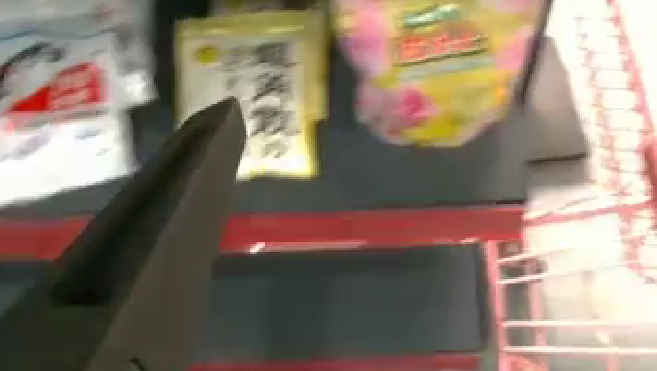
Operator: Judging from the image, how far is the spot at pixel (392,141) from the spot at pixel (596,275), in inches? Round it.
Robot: 22 inches
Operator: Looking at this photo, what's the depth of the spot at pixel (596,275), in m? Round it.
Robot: Estimated at 1.00 meters.
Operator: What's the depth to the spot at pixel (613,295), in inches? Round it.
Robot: The spot at pixel (613,295) sits about 39 inches away.
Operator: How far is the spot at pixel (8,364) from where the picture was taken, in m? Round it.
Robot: The camera is 0.07 meters from the spot at pixel (8,364).
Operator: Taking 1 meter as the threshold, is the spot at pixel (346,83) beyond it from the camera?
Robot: no
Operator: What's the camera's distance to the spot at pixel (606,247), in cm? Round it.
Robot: Looks like 102 centimeters.
